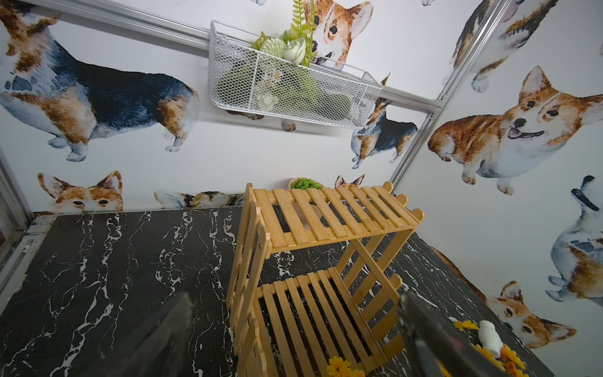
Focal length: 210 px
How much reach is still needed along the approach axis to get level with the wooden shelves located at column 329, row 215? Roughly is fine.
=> about 190 mm
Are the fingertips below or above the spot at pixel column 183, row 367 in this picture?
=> above
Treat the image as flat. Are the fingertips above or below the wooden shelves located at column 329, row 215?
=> below
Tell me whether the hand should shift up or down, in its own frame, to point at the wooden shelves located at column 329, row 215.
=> down
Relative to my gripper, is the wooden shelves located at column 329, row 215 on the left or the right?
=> right
